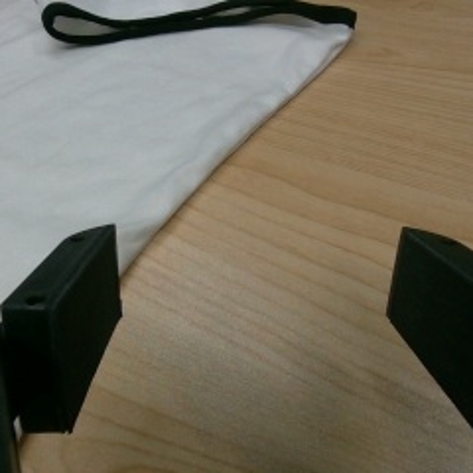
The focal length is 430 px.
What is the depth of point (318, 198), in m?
0.158
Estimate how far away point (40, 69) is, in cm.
23.2
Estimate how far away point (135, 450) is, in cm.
10.7
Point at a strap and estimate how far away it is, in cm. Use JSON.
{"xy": [75, 24], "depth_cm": 25.4}
